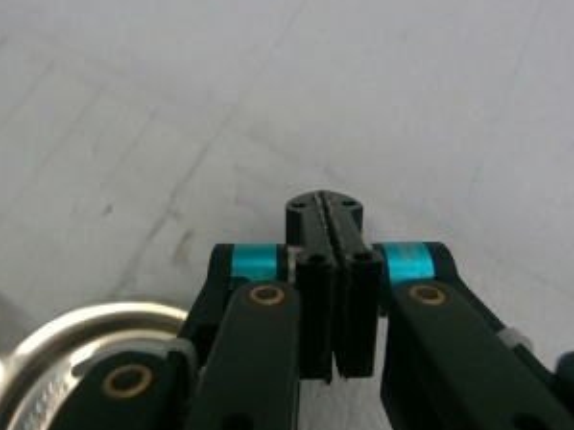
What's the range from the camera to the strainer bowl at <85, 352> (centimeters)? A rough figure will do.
about 11cm
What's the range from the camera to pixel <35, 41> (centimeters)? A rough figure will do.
about 13cm
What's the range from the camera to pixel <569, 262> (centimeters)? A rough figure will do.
about 12cm
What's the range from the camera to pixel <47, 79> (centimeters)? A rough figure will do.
about 13cm
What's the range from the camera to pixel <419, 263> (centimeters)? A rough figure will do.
about 8cm
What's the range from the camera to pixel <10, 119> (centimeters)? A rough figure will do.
about 12cm
